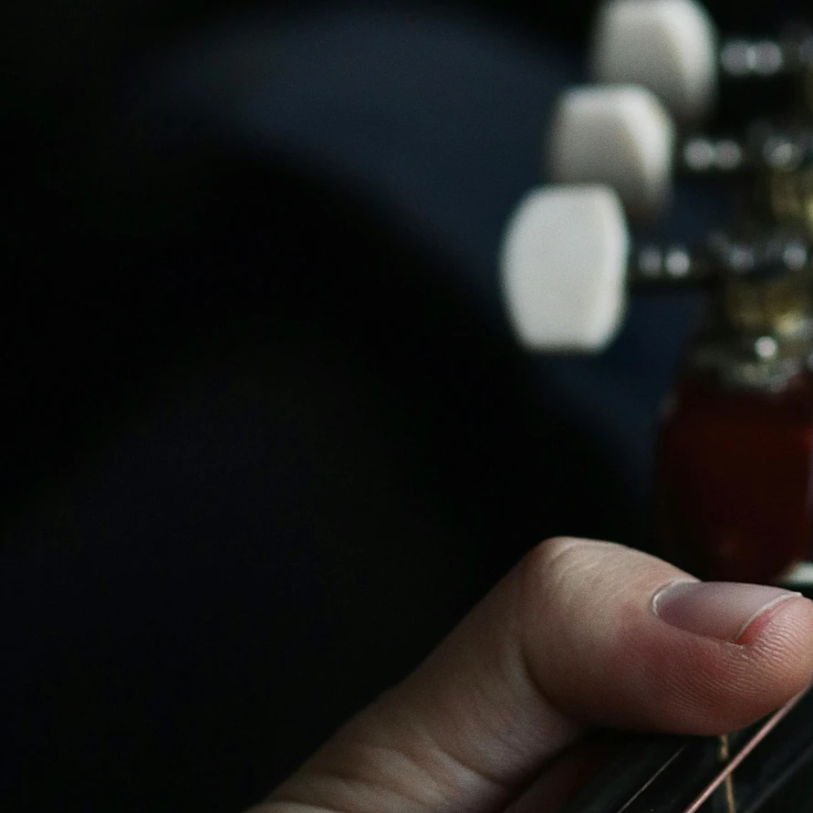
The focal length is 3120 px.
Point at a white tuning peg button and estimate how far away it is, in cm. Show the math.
Position in the image: (567, 269)
Endpoints: (560, 352), (573, 183)
Span in pixels = sqrt((573 - 560)^2 + (352 - 183)^2) = 169 px
Physical span: about 2.4 cm
Depth = focal length * physical span / span in pixels = 3120 * 2.4 / 169 = 44.3 cm
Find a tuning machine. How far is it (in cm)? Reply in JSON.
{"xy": [609, 269], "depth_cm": 43.4}
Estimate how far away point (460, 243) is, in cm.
50.6
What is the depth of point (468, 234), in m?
0.509
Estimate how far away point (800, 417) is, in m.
0.397
